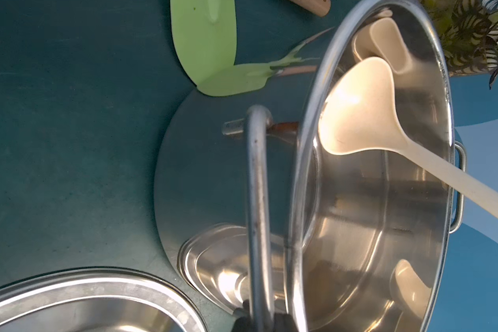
Query: Can you tell me the distance from the gripper's fingers to the green trowel seen at <204, 19> (cm)? Reply in plain English.
Result: About 23.8 cm straight-line.
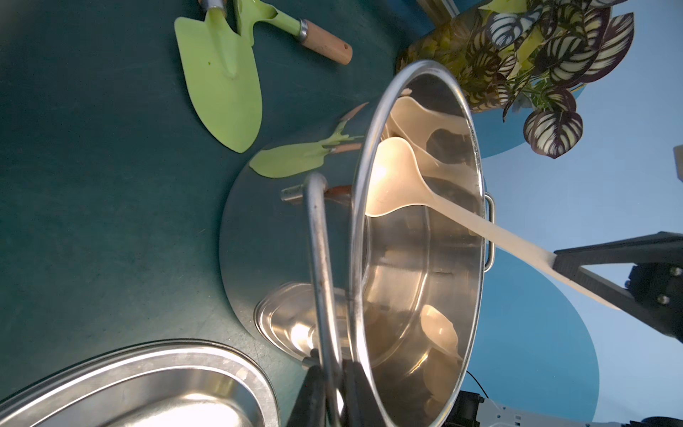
Query: Can you tell me the distance from the gripper's fingers to the pot seen at <404, 264> (cm)? Reply in plain English.
Result: About 24.5 cm straight-line.
